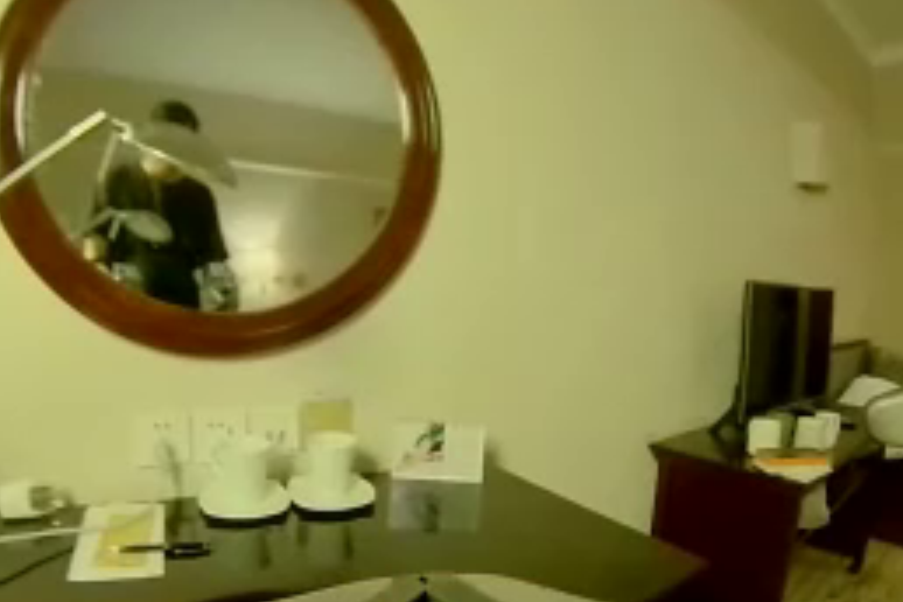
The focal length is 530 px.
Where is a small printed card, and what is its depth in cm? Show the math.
Position in the image: (428, 446)
Edges: (393, 451), (481, 451)
Size in pixels = 481 - 393 = 88 px
Real size: about 16.5 cm
Distance = focal length * real size / size in pixels = 530 * 16.5 / 88 = 99.4 cm
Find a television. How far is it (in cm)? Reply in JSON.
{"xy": [789, 320], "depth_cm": 156.9}
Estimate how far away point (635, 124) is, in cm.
138.2
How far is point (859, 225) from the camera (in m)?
2.49
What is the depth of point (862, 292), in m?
2.56
